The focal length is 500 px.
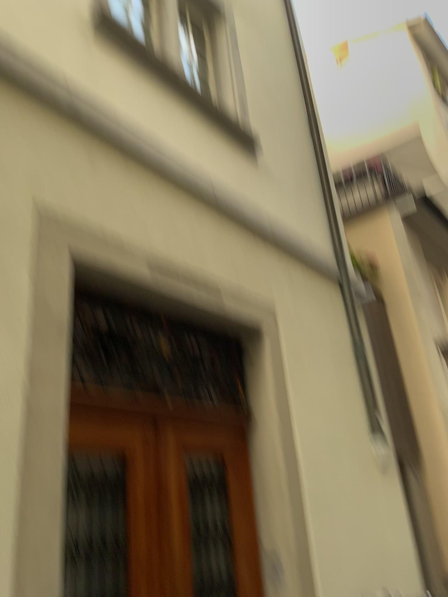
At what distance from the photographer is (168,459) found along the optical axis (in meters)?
2.84

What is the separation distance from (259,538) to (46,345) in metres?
1.95

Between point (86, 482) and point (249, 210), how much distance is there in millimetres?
2347

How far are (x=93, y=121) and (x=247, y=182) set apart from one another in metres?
1.63

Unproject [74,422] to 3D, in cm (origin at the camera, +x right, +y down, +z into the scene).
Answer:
(-73, 61, 243)

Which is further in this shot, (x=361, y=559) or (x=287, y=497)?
(x=361, y=559)

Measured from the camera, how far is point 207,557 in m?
2.92

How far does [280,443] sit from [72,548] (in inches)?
59.6

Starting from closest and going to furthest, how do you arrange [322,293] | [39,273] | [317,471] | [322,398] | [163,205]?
1. [39,273]
2. [163,205]
3. [317,471]
4. [322,398]
5. [322,293]

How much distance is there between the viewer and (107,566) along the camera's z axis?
2369 millimetres

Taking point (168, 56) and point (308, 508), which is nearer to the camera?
point (308, 508)

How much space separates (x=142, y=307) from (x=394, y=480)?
2.91 metres

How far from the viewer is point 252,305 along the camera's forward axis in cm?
352

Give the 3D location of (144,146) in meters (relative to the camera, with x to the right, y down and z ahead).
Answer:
(-0.49, -0.91, 3.05)

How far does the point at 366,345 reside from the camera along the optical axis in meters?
4.91

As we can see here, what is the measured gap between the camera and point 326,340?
4.36m

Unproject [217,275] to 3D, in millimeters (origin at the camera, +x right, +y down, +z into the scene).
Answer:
(-52, -142, 3279)

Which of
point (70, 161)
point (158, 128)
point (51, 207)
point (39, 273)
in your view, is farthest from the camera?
point (158, 128)

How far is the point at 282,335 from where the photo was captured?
372 centimetres

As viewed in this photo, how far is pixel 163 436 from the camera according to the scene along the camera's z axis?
2855mm

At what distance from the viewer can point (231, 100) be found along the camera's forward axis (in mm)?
4539

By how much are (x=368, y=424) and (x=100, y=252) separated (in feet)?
9.92
